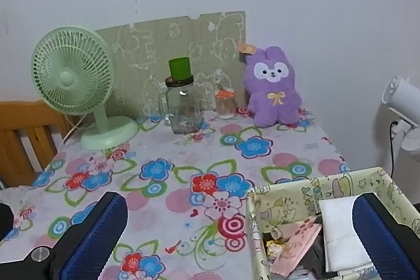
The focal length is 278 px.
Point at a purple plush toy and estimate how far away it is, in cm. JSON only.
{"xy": [275, 88], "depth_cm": 69.8}
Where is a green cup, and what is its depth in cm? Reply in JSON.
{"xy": [179, 68], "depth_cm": 64.8}
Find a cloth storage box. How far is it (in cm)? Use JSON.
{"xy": [336, 189], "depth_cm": 34.9}
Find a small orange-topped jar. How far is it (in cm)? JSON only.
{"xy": [226, 101], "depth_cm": 73.8}
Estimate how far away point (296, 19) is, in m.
0.748
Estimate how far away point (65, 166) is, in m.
0.586
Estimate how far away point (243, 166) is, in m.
0.559
